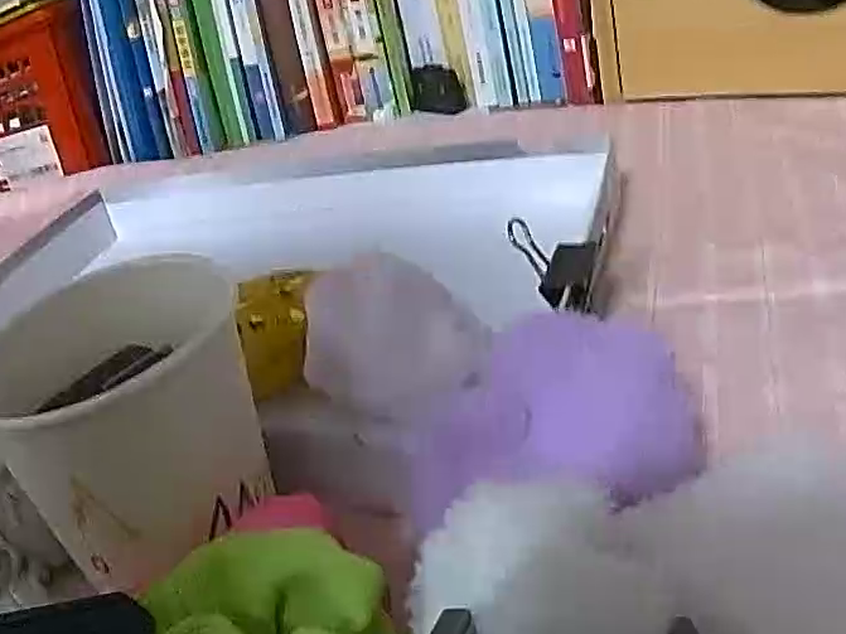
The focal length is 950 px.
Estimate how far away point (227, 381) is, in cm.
20.7
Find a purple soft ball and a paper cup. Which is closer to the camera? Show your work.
Purple soft ball: at (571, 398), depth ≈ 22.7 cm
Paper cup: at (136, 473), depth ≈ 19.4 cm
Depths: 19.4 < 22.7
Answer: paper cup
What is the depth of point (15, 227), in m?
0.565
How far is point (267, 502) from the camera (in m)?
0.212
